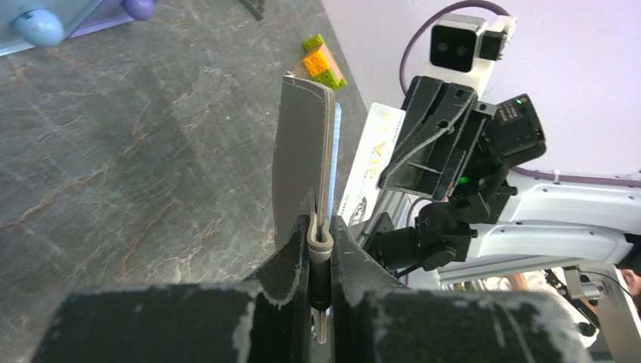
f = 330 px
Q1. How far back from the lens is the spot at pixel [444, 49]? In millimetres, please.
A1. That's 298 mm.

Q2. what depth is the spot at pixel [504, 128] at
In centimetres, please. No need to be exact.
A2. Looks like 34 cm.

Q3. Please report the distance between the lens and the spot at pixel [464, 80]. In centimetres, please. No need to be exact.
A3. The depth is 30 cm.

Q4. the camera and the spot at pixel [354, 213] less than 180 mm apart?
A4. No.

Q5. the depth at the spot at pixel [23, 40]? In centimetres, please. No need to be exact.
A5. 18 cm, roughly.

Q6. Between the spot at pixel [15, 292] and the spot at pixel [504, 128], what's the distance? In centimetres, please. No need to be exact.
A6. About 39 cm.

